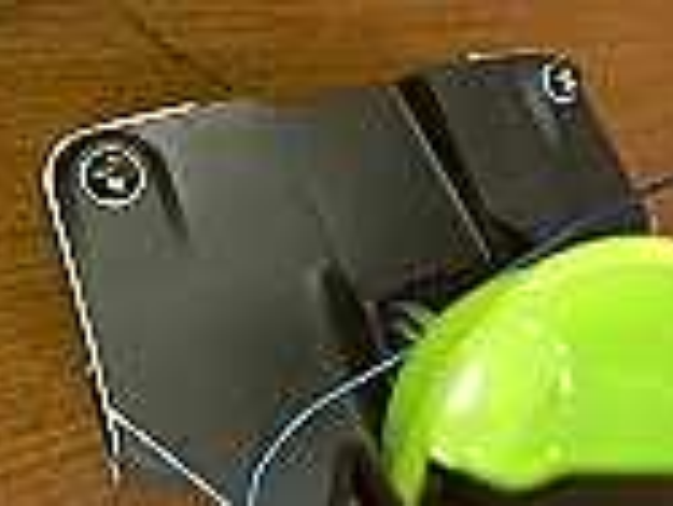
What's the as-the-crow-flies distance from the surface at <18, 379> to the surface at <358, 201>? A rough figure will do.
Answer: 45 centimetres
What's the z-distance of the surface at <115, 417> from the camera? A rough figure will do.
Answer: 37 centimetres
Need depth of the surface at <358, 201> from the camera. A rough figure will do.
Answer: 53 centimetres
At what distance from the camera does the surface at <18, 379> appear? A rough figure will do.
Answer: 55 centimetres
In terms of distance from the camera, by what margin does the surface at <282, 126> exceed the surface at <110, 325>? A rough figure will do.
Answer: 10 centimetres
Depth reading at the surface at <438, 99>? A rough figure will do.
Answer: 57 centimetres
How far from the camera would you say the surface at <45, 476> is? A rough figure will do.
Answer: 59 centimetres
